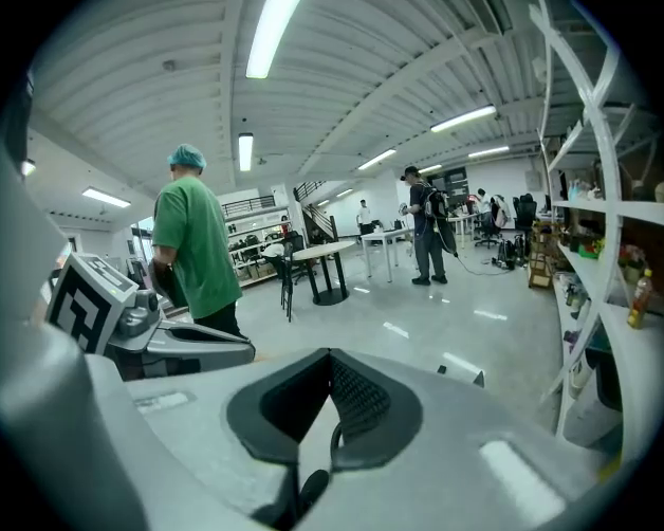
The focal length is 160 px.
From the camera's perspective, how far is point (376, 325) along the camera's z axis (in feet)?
4.898

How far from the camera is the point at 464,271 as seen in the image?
2.123 m

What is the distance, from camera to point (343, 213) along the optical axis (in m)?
5.001

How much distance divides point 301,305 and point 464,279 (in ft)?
7.883

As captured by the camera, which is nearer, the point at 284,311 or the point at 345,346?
the point at 345,346

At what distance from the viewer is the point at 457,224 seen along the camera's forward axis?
4.071 metres

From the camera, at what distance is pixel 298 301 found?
7.890 ft

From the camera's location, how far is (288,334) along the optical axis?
1625 millimetres

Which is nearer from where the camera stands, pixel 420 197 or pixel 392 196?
pixel 420 197

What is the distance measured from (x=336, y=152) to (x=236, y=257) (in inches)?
145.96

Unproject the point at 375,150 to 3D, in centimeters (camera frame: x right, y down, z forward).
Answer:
(117.9, -310.7, 371.1)

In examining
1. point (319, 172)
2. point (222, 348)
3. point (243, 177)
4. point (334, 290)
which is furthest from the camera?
point (319, 172)

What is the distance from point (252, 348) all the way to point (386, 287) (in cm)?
234.6

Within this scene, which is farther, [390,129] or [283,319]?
[390,129]

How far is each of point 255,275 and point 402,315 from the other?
3507 millimetres

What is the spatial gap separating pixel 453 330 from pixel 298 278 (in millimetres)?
3095

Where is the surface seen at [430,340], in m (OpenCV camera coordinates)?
(0.815, 0.610, 1.115)

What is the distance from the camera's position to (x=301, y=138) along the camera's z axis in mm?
2614

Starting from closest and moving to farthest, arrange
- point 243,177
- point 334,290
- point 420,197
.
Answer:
point 420,197
point 334,290
point 243,177

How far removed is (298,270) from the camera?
13.699 feet

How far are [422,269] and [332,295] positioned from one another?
1.360 meters

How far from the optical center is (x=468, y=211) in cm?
368.7

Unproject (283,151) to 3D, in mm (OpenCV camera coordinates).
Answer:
(-1029, -2448, 2947)
